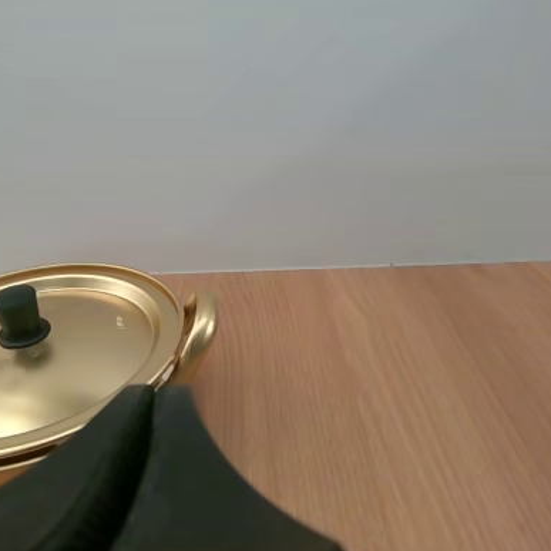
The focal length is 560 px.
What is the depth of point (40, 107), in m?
0.436
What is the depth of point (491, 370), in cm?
35.9
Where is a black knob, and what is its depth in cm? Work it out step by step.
Location: (19, 316)
Endpoints: (8, 287), (28, 346)
Apparent size = √((28 − 8)² + (346 − 287)²) = 62 px
Actual size ≈ 3.1 cm
Distance from the camera = focal length × actual size / apparent size = 560 × 3.1 / 62 = 28.0 cm
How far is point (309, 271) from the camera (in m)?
0.499
